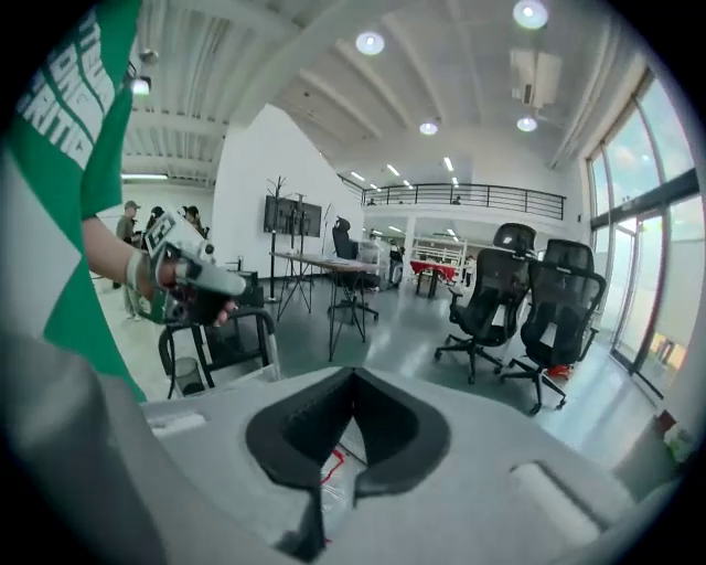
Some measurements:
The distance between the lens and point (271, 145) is 221.7 centimetres.
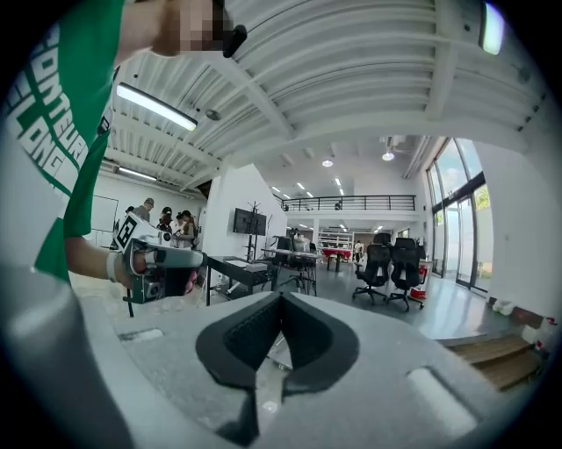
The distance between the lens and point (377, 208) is 572.2 centimetres.
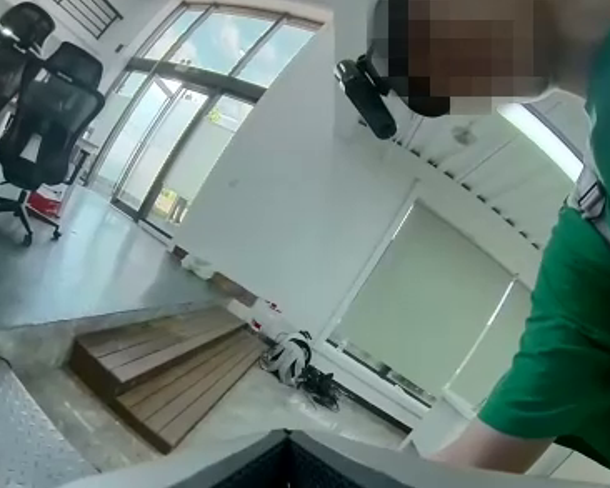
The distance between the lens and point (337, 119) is 280.9 centimetres.
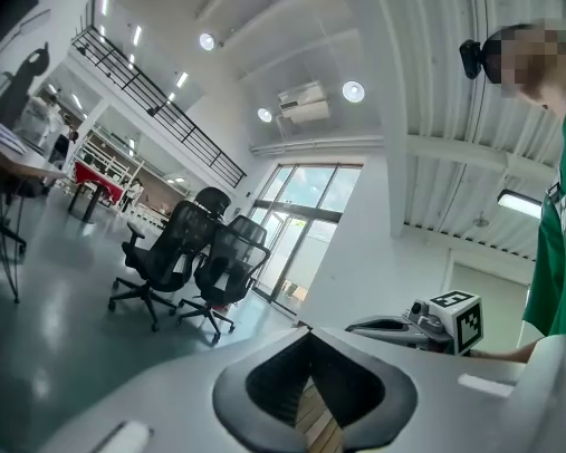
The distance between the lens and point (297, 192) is 518.5 centimetres.
